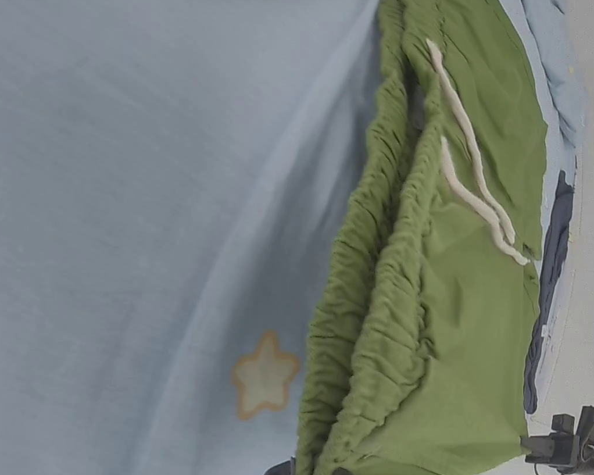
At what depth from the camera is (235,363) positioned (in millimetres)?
104

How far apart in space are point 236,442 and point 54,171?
0.115 metres

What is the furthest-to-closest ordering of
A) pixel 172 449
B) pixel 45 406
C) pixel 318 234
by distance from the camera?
pixel 318 234 → pixel 172 449 → pixel 45 406

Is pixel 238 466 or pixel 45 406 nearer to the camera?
pixel 45 406

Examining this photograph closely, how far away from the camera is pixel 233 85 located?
0.105m

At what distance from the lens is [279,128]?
117 millimetres

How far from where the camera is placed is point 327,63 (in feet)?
0.433

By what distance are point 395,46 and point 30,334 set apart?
0.199 meters

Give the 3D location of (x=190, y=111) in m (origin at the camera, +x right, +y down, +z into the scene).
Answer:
(-0.034, -0.042, 0.096)

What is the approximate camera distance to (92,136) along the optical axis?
77 millimetres

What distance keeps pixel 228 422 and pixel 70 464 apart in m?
0.060

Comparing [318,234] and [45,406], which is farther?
[318,234]

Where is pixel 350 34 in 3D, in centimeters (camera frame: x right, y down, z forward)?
(2.5, -10.3, 14.1)

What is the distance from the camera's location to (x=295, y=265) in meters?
0.122

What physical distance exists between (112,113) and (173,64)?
0.026m

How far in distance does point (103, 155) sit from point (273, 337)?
8.7 centimetres

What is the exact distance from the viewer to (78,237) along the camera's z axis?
0.245 feet

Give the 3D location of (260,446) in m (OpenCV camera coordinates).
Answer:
(-0.017, 0.090, 0.110)

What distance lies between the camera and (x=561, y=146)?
677 mm

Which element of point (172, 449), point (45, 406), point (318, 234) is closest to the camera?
point (45, 406)

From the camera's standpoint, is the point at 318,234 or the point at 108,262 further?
the point at 318,234

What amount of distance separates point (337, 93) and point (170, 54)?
0.074 m

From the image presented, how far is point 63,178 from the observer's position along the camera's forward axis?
0.072 m
